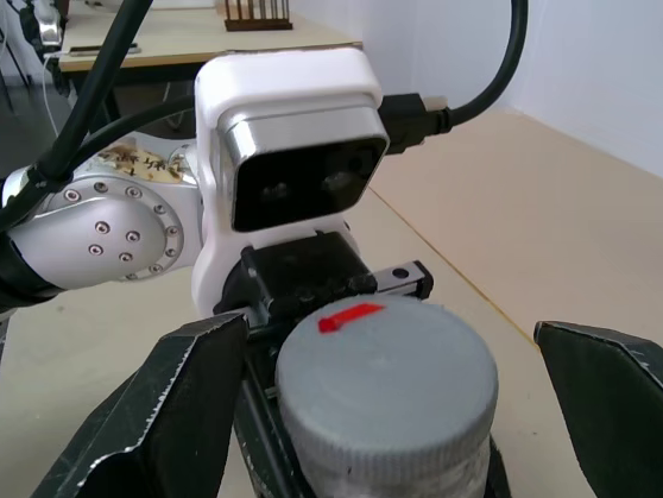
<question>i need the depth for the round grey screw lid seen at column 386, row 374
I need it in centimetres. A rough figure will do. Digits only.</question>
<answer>10</answer>
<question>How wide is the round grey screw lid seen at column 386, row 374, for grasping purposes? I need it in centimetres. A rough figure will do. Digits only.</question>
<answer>5</answer>
